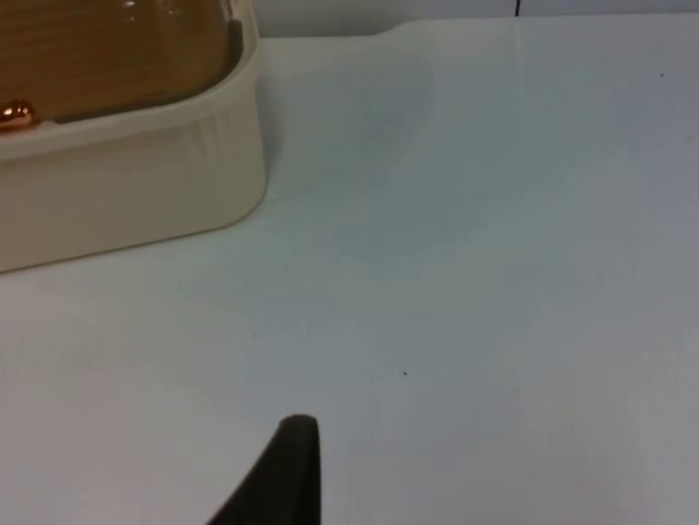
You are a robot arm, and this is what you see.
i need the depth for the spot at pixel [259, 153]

roughly 54.2 cm

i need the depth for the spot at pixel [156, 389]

roughly 46.1 cm

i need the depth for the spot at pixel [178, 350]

roughly 48.1 cm

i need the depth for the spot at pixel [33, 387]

roughly 47.0 cm

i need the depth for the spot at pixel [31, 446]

roughly 44.0 cm

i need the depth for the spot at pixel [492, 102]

roughly 63.9 cm

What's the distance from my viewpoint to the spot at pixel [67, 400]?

roughly 46.1 cm

